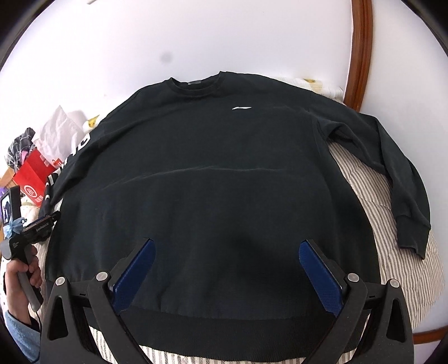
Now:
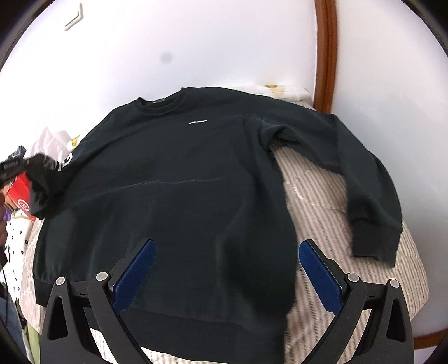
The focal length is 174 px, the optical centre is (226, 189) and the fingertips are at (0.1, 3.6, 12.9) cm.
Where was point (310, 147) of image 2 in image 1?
[363, 147]
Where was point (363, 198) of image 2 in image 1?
[404, 197]
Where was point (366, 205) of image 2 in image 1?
[406, 203]
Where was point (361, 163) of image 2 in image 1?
[401, 166]
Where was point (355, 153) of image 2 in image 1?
[396, 156]
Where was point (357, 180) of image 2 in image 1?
[400, 181]
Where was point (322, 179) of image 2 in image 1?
[370, 177]
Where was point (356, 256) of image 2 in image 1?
[400, 248]
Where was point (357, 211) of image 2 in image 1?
[400, 208]
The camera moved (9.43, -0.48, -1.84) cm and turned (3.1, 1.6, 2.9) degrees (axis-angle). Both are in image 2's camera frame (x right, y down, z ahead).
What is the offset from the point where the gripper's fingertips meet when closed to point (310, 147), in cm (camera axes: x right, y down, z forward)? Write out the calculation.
Match in image 1: (363, 147)
Lens distortion: too large to triangulate
Estimated depth ≈ 28.4 cm
Right of the camera ≈ 15.3 cm
Down from the camera ≈ -7.5 cm
From the fingertips = (right, down, depth) − fingertips = (15.3, -7.5, 28.4) − (0.1, 3.6, 12.9) = (15.2, -11.1, 15.5) cm
Between the fingers? no
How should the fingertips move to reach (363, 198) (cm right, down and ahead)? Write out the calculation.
Match in image 1: (404, 197)
Lens distortion: too large to triangulate
Estimated depth ≈ 19.1 cm
Right of the camera ≈ 19.4 cm
Down from the camera ≈ 1.3 cm
From the fingertips = (right, down, depth) − fingertips = (19.4, 1.3, 19.1) − (0.1, 3.6, 12.9) = (19.3, -2.3, 6.2) cm
Between the fingers? no
